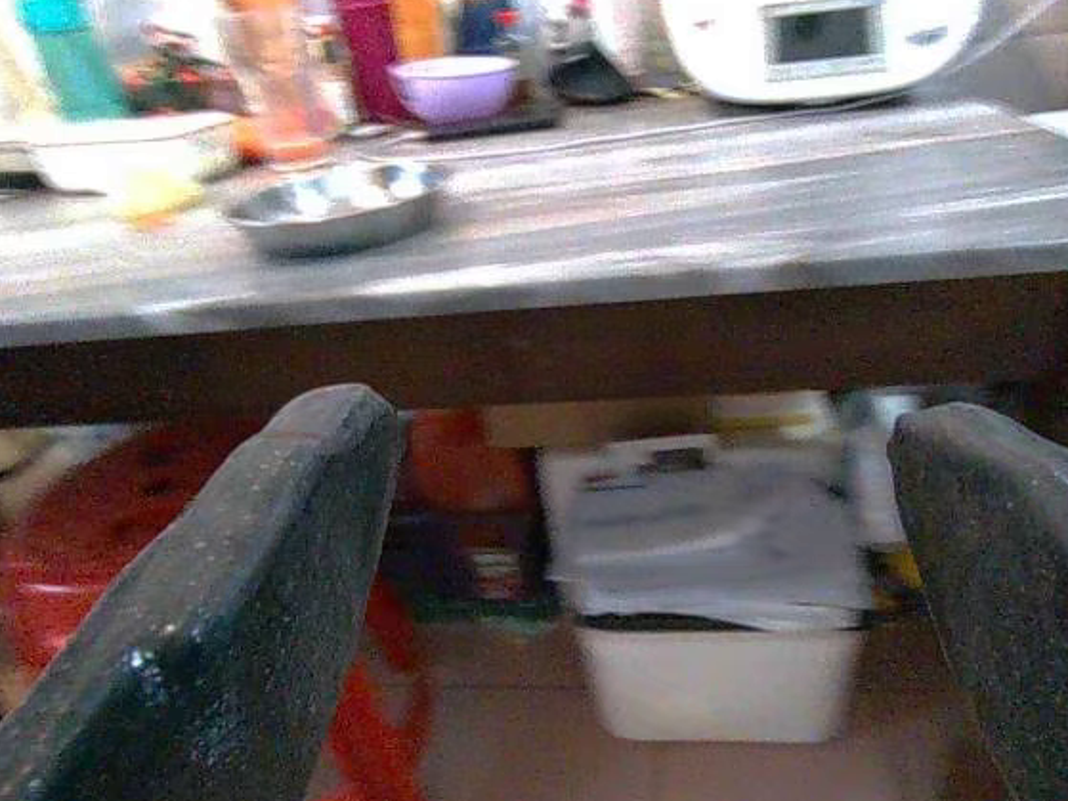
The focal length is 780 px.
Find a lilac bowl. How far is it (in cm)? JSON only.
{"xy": [461, 86], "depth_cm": 84.2}
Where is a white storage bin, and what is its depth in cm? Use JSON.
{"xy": [738, 687], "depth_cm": 89.4}
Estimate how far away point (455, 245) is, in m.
0.475
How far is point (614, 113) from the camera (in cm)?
84.5
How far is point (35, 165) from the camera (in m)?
0.836
